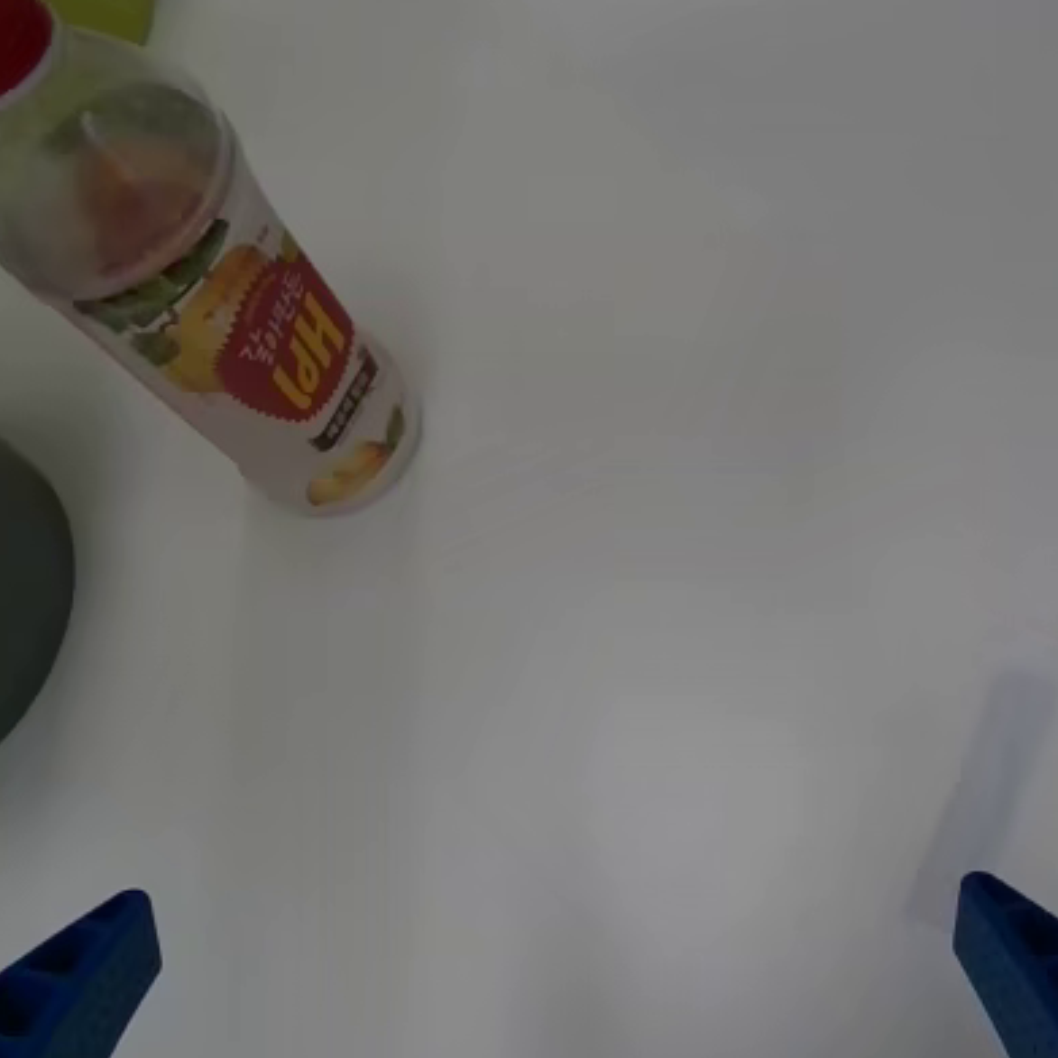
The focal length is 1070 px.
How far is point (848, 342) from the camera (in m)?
0.363
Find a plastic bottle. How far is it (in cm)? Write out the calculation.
Location: (112, 190)
Edge pixels: (57, 310), (223, 117)
Span in pixels = sqrt((223 - 57)**2 + (310 - 117)**2) = 255 px
Physical span ~ 6.3 cm
Depth = focal length * physical span / span in pixels = 1070 * 6.3 / 255 = 26.4 cm
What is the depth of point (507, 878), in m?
0.342
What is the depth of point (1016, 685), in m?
0.321
